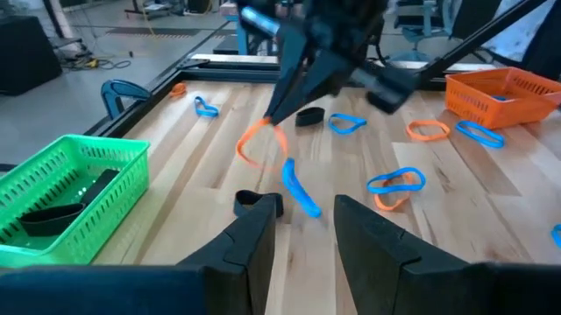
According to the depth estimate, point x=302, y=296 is 9.3 inches from the camera.
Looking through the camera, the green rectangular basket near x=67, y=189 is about 12.9 inches away.
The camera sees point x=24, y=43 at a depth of 104.6 inches.
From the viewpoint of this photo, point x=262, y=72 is 24.2 inches away.
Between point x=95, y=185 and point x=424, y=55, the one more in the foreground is point x=95, y=185.
